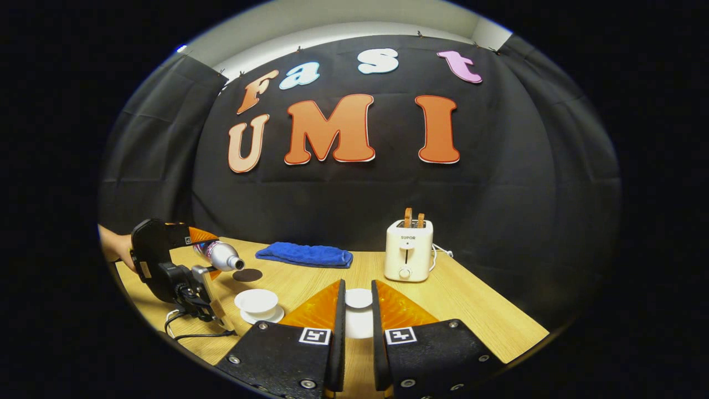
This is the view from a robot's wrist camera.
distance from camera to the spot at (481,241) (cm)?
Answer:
50.0cm
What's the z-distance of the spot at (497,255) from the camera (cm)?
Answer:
47.0cm
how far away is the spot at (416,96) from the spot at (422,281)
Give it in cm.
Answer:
67.7cm
